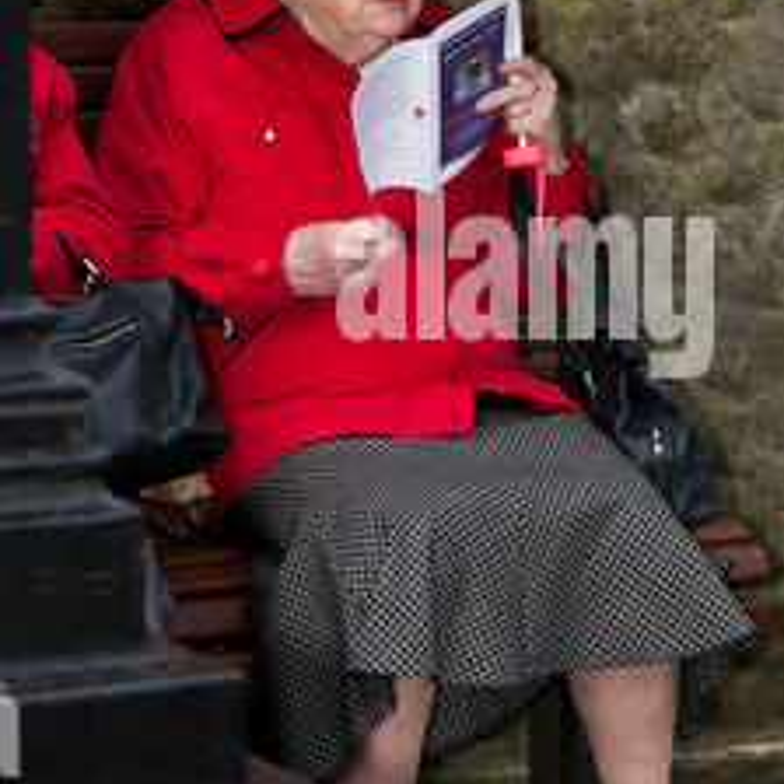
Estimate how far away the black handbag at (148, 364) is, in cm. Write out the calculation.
Opposite edges: (59, 234), (209, 466)
Physical span ≈ 39.6 cm
Apparent span = √((209 - 59)² + (466 - 234)²) = 276 px
Focal length ≈ 5220 px
Distance from the camera = focal length · physical span / apparent span = 5220 · 39.6 / 276 = 749.0 cm
